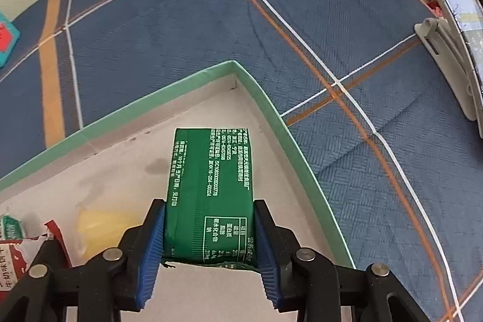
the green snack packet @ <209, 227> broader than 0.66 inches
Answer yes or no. yes
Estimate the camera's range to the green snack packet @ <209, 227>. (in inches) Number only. 4.2
